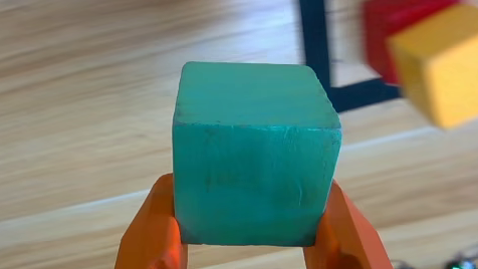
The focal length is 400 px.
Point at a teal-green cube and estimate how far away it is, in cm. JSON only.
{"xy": [255, 152], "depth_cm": 10.1}
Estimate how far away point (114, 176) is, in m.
0.286
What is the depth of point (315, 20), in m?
0.238
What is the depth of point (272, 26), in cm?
23.8
